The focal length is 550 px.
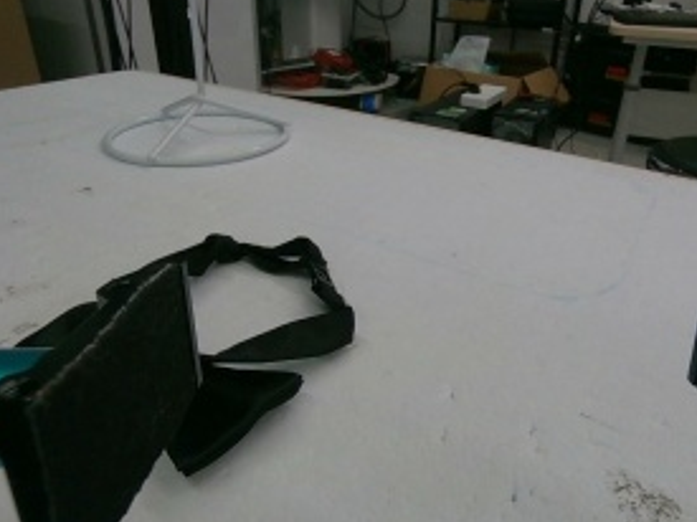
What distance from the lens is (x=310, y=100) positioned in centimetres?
265.7

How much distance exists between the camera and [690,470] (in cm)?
15.3

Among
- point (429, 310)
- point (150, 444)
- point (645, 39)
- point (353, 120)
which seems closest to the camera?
point (150, 444)

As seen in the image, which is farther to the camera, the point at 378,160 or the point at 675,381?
the point at 378,160

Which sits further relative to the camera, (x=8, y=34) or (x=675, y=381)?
(x=8, y=34)

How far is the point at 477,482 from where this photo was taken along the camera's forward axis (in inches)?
6.03

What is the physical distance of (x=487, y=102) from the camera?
1.643 m

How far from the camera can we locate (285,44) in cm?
305.2

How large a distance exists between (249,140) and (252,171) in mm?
67

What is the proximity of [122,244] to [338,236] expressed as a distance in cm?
10.7

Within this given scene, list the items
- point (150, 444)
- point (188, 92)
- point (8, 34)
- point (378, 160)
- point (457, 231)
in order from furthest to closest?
point (8, 34) > point (188, 92) > point (378, 160) > point (457, 231) > point (150, 444)

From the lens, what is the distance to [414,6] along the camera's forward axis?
320.6cm

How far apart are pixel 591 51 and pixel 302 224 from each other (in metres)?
2.514

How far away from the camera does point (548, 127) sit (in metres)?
1.769

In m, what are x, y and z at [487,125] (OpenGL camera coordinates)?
(0.437, 0.422, -1.691)

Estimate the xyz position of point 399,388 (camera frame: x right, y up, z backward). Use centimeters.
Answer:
(1.8, -4.4, -18.8)

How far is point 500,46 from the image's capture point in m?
3.043

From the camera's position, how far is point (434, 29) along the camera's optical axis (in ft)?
9.889

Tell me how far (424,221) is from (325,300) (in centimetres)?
10.4

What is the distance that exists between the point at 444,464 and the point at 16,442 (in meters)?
0.125

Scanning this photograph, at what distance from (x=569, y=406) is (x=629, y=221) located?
0.172 metres

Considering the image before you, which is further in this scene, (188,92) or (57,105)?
(188,92)

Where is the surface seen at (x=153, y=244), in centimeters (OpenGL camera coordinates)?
(-9.6, 0.8, -27.9)
